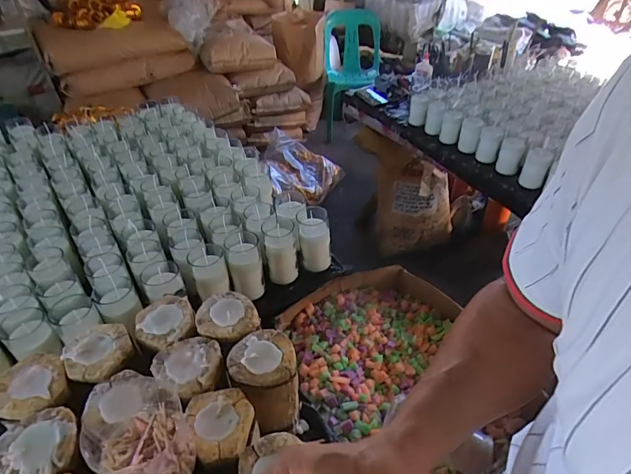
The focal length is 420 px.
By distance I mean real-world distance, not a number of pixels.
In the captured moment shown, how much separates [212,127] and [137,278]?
1.843 feet

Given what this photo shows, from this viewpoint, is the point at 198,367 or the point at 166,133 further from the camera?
the point at 166,133

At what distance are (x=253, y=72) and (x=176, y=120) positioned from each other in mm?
1525

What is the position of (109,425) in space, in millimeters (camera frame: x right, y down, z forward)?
(-250, 229, 513)

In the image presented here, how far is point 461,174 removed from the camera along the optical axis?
133.3cm

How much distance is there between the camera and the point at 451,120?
4.639 feet

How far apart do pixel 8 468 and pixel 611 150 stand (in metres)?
0.647

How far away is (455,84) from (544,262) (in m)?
1.449

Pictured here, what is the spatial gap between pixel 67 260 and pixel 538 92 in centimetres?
158.9

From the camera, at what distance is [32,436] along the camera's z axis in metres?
0.502

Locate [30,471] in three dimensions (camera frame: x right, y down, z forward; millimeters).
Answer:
(-322, 264, 477)

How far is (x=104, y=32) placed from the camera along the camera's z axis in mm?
2123

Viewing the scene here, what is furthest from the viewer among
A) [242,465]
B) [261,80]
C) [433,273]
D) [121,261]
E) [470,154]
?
[261,80]

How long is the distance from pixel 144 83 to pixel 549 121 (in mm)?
1954

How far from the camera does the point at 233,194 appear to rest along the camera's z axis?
93.5cm

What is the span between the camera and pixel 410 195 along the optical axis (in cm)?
184.0

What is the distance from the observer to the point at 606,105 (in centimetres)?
24.9

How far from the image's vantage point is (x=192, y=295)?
84.5 cm

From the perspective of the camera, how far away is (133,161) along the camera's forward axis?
3.457 feet

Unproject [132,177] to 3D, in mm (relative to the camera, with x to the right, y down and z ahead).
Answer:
(-430, -140, 990)

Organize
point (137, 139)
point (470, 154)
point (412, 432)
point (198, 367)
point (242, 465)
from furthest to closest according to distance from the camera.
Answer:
point (470, 154), point (137, 139), point (198, 367), point (242, 465), point (412, 432)

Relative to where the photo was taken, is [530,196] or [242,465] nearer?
[242,465]

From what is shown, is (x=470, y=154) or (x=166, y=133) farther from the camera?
(x=470, y=154)
